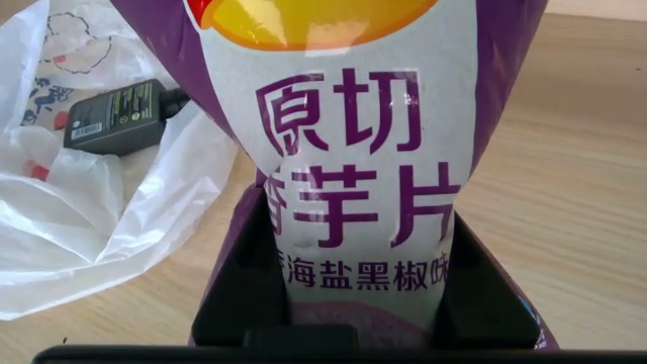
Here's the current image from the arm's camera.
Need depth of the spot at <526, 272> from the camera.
229 millimeters.
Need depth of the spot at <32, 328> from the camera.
245 millimeters.
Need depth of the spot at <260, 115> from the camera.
64 millimeters.
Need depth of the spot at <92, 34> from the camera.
347 millimeters.
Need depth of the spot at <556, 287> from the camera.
222 millimeters.
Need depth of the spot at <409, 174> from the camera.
63 millimeters.
